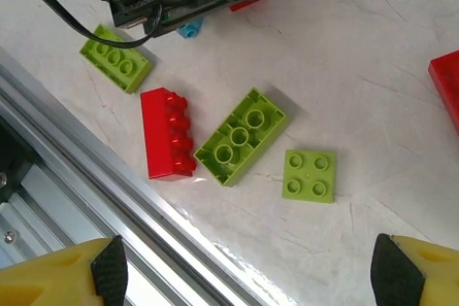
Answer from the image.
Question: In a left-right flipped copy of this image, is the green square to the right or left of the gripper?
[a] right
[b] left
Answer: b

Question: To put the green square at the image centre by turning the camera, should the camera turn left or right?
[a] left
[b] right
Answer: b

